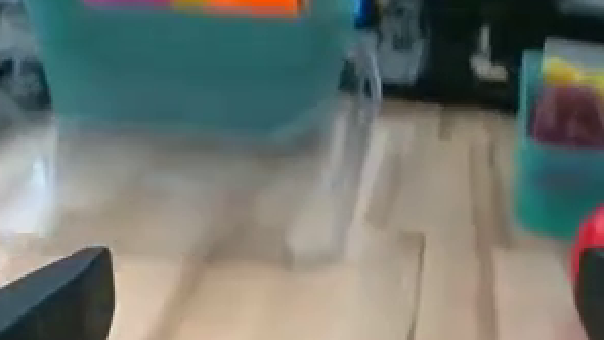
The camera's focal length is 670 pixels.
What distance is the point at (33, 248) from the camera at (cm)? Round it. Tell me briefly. In this image, the depth of the point at (33, 248) is roughly 40 centimeters.
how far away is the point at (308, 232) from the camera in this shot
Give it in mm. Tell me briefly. Relative to the camera, the point at (308, 232) sits at a depth of 441 millimeters.
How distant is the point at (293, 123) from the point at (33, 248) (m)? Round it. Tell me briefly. From the point at (33, 248) to the point at (293, 123) it is 0.24 meters.
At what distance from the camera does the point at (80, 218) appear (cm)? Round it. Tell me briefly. The point at (80, 218) appears at a camera distance of 44 centimeters.
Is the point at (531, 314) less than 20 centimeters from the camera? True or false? False
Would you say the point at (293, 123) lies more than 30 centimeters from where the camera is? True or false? True
